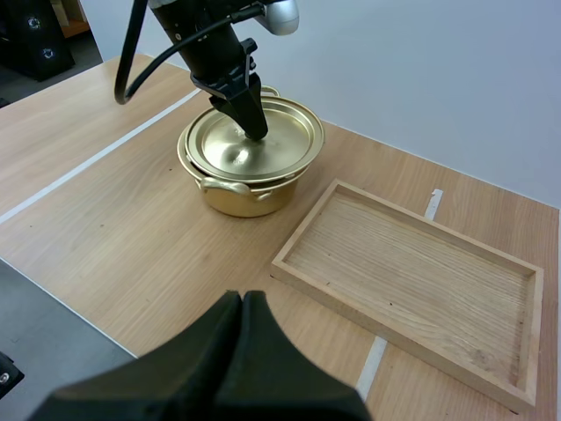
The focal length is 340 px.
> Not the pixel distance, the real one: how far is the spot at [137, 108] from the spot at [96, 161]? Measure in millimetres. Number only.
140
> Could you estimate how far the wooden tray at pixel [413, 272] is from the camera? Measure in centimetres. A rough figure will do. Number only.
38
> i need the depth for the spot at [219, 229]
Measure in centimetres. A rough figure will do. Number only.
41
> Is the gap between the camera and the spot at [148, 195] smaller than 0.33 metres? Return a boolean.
false
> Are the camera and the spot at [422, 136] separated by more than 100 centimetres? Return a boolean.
false
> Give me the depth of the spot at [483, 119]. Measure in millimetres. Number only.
450
